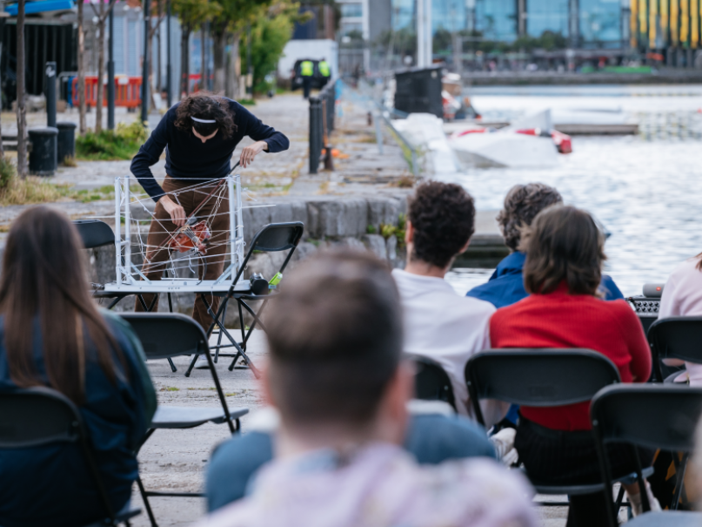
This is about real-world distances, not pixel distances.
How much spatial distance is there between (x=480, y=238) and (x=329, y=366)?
84.8ft

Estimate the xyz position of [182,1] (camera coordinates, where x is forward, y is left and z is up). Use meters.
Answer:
(58.13, 4.74, 7.36)

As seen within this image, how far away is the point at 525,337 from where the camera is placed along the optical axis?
647 cm

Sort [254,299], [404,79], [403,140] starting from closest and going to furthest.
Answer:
[254,299]
[403,140]
[404,79]

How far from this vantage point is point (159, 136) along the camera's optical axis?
42.0ft

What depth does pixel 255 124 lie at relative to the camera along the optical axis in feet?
42.6

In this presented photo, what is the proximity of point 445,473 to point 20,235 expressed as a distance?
246cm

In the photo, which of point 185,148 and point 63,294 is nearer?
point 63,294

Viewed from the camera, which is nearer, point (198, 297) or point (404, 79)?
point (198, 297)

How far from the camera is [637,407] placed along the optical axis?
534 centimetres

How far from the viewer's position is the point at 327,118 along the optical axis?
4720 centimetres

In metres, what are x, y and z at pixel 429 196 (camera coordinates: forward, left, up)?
(6.66, -0.25, 0.22)

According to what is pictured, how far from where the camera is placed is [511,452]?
22.7 ft

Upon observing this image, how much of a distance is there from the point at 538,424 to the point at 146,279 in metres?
5.97

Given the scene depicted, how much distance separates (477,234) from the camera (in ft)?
93.6

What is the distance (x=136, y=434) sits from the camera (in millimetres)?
5672

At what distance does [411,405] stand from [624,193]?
40.5 m

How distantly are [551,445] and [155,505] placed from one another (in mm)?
2068

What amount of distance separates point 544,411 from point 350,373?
143 inches

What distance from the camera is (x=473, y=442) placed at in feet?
12.3

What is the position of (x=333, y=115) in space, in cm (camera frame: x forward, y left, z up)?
(5273, 44, 377)

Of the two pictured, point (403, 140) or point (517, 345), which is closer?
point (517, 345)

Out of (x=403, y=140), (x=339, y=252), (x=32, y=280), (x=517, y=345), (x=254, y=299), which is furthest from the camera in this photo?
(x=403, y=140)
